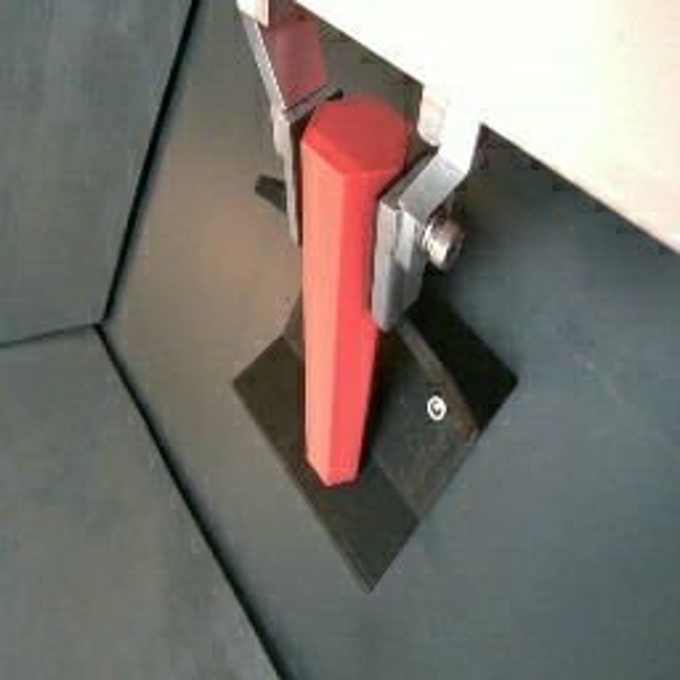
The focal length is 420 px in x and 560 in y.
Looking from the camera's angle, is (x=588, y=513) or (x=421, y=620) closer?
(x=588, y=513)

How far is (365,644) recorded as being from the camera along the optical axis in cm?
26.0

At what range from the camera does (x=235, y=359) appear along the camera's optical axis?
0.30m

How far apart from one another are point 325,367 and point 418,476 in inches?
3.45

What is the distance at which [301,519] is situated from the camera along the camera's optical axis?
280 millimetres

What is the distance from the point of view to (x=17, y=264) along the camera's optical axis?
359 mm

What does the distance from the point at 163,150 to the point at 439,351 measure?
0.839 ft

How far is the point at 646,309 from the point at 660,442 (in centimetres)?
4.2

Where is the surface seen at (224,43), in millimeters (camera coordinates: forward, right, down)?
(284, -75, -154)

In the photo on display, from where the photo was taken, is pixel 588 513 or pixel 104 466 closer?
pixel 588 513

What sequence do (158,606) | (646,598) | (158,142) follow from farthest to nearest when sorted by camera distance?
(158,142)
(158,606)
(646,598)

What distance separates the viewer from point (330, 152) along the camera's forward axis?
0.386 ft

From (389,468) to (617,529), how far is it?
10.8 centimetres

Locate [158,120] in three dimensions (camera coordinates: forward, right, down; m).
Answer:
(0.328, -0.139, -0.131)

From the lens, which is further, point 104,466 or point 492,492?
point 104,466

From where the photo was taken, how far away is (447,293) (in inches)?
8.46

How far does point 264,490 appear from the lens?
0.976ft

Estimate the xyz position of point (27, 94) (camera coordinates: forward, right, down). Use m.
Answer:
(0.306, -0.227, -0.137)

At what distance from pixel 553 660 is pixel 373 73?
0.801 ft

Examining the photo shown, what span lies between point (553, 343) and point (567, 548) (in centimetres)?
7.3

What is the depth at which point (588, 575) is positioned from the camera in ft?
0.62

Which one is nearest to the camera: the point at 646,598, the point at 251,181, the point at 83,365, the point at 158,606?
the point at 646,598

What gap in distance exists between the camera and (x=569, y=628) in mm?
195
